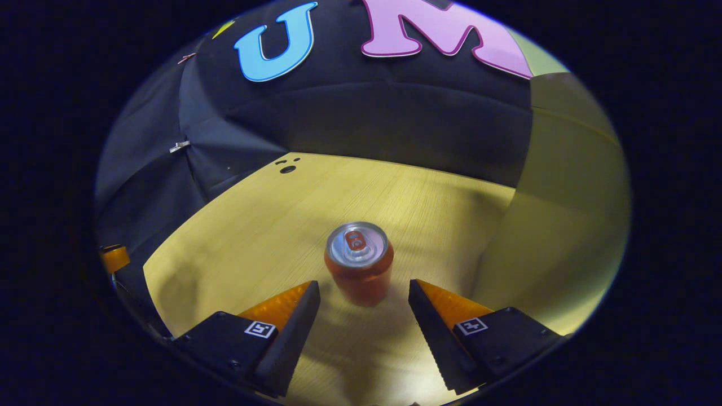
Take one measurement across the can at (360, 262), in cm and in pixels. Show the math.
Actual span ≈ 5.5 cm
Endpoints: (324, 258), (390, 267)
Span in pixels = √((390 - 324)² + (267 - 258)²) = 67 px
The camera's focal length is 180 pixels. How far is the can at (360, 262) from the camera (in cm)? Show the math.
Depth = focal length × actual span / span in pixels = 180 × 5.5 / 67 = 14.8 cm
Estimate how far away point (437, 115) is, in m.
0.300
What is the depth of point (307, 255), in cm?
27.7
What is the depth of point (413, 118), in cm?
33.2
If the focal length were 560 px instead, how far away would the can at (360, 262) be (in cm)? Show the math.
Depth = focal length × actual span / span in pixels = 560 × 5.5 / 67 = 46.0 cm
